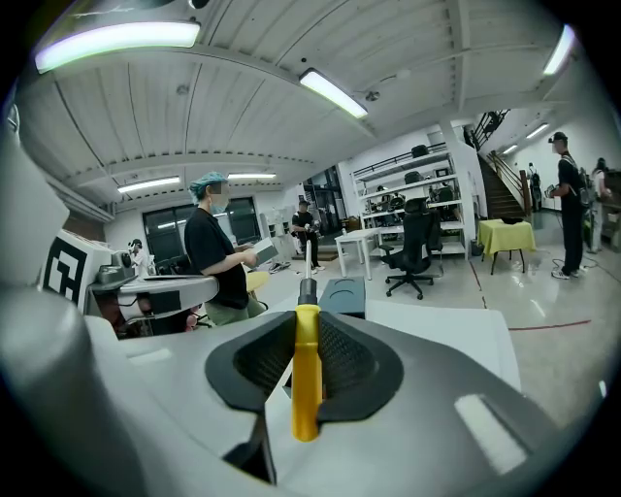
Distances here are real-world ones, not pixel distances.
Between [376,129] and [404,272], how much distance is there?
3084mm

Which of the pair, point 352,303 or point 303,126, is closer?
point 352,303

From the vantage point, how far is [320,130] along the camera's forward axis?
249.2cm

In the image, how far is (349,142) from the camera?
315.0 cm

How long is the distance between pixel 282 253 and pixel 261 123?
378.7 cm

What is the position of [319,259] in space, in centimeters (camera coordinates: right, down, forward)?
(29.1, 46.7, 413.1)

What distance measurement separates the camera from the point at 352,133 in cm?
275.2

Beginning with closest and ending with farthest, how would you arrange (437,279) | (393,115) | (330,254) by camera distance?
(437,279)
(393,115)
(330,254)

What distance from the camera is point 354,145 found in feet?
10.636

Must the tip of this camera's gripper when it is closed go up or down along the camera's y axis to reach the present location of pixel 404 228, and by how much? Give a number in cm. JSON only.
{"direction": "up", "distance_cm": 21.4}

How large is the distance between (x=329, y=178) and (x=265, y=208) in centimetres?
328.7

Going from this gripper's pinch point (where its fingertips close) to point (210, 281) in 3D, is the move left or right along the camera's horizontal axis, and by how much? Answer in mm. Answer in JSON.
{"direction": "left", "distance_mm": 105}

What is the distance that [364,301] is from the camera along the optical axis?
16.05 inches

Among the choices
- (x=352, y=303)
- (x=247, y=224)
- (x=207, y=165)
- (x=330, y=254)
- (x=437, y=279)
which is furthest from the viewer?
(x=247, y=224)

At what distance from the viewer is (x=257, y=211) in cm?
496.4

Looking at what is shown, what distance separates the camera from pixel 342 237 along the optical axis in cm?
258.0

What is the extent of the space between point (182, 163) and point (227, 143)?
0.878 m

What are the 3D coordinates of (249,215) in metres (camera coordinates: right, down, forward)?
(-2.167, -0.991, 5.073)

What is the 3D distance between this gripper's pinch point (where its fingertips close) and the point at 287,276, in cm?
358.6

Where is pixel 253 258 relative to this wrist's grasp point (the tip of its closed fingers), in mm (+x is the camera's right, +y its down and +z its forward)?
(-325, 39, 732)

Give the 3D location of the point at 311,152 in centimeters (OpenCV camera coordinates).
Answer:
(6.4, -232.9, 343.3)

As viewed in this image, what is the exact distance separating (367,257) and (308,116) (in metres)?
2.548

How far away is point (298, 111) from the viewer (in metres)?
1.825

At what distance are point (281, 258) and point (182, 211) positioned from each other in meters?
3.600

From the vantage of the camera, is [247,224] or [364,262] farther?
[247,224]

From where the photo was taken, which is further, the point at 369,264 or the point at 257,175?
the point at 257,175

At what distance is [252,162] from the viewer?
286.1cm
